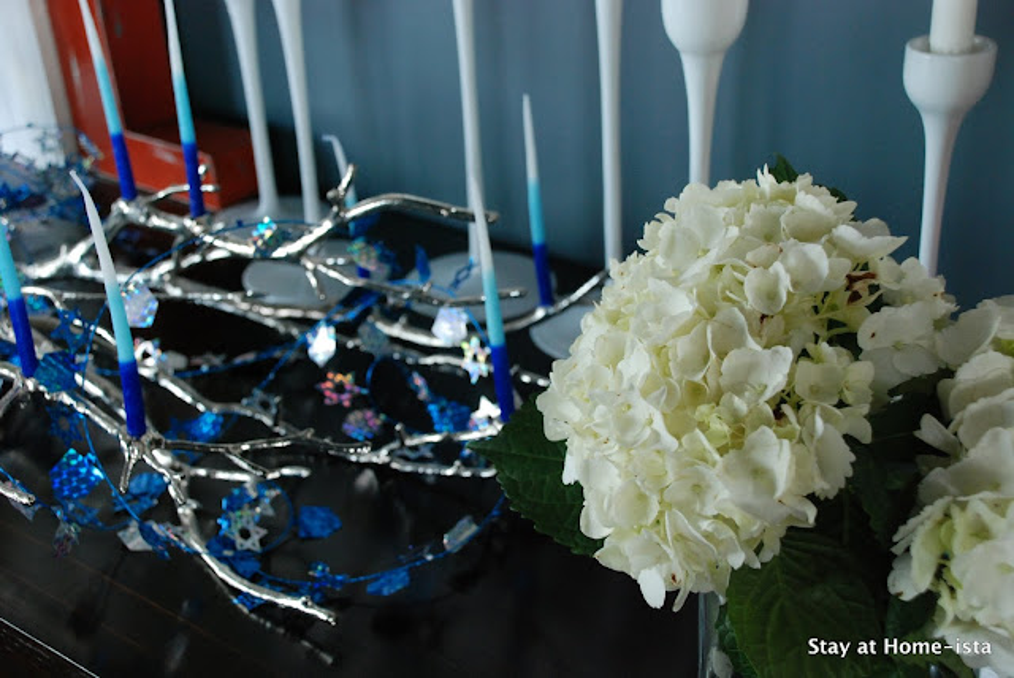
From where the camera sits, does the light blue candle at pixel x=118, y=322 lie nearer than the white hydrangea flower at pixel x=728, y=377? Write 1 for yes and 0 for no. 0
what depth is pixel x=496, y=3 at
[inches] Pixel x=496, y=3 sits about 50.4 in away.
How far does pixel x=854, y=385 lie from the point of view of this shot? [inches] It's about 25.0 in away.
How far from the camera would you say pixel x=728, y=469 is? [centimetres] Estimated at 62.7 cm.
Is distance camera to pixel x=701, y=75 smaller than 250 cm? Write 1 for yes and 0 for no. 1
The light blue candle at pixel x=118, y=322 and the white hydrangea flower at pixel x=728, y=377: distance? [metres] Roughly 0.381 m in a straight line.
